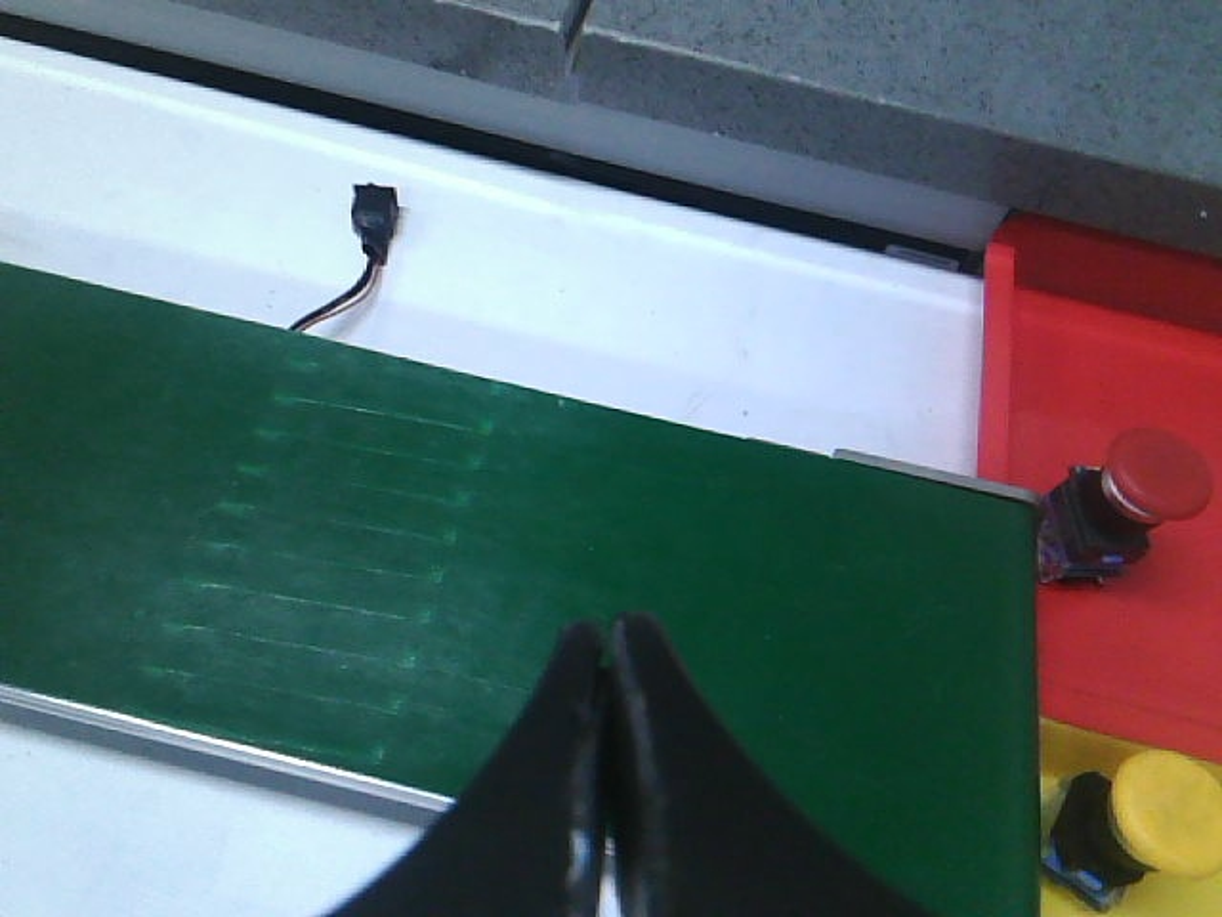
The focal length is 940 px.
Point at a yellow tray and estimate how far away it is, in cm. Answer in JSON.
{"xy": [1075, 746], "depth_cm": 34.9}
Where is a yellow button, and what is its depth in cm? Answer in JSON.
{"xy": [1167, 807], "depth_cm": 28.8}
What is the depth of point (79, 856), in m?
0.321
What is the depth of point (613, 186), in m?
0.505
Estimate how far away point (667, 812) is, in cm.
7.3
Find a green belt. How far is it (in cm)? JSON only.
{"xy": [573, 516], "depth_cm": 32.7}
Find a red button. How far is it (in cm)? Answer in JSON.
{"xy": [1156, 476], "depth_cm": 34.4}
